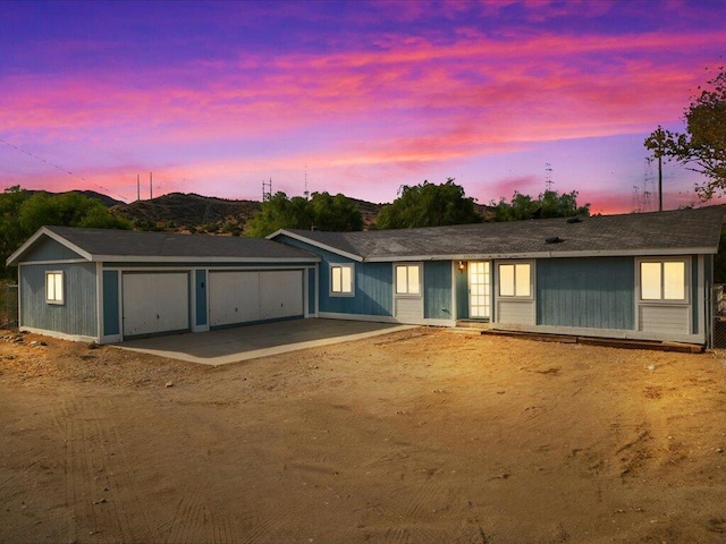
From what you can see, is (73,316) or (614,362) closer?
(614,362)

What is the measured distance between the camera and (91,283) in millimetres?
15773

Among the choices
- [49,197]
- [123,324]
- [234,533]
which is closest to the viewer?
[234,533]

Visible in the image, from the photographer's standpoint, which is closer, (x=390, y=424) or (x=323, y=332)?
(x=390, y=424)

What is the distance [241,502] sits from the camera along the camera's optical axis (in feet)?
17.1

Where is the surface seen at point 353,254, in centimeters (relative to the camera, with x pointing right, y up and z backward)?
(-37, 67, -2066)

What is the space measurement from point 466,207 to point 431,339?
34.5m

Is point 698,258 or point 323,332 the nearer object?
point 698,258

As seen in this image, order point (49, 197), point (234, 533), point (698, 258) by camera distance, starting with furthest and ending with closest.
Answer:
point (49, 197) > point (698, 258) > point (234, 533)

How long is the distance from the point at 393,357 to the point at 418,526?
857cm

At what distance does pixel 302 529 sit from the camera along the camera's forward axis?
4684mm

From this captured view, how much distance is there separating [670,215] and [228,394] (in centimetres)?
1439

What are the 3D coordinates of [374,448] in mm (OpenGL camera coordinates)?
(149, -2208, -6801)

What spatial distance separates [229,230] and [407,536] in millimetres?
63349

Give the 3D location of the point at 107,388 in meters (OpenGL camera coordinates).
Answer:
(-4.89, -2.22, -10.38)

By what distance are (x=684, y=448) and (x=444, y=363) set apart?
6.31 meters

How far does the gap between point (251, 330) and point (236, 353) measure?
186 inches

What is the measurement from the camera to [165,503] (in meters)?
5.18

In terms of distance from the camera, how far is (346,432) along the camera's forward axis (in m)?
7.46

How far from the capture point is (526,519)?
483 centimetres

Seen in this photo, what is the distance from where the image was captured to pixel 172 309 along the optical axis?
17.6m

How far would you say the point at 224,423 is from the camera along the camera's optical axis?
26.0ft

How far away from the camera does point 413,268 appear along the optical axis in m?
19.2
